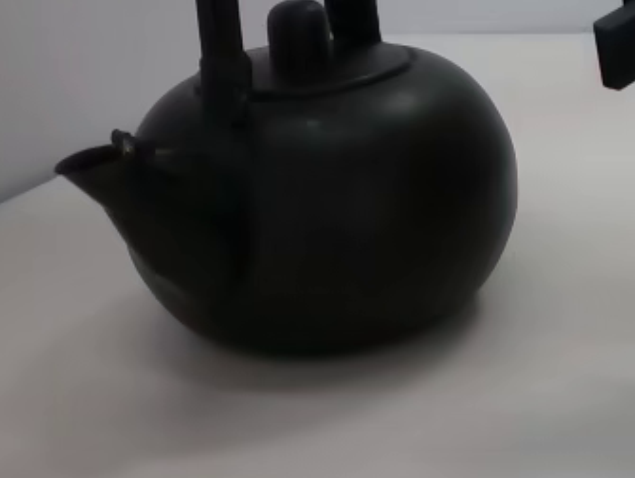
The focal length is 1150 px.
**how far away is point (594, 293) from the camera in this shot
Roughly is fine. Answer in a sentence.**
Point (594, 293) sits about 40 centimetres away.

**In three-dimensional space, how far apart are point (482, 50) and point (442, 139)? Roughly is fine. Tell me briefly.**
45 centimetres

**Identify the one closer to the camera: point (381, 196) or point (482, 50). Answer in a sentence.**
It looks like point (381, 196) is nearer.

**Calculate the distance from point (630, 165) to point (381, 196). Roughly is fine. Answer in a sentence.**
My estimate is 21 centimetres.

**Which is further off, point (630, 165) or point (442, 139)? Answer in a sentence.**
The farther one is point (630, 165).

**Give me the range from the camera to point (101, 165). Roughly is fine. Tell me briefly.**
30 centimetres, roughly.

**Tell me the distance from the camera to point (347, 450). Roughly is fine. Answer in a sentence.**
Its depth is about 33 centimetres.

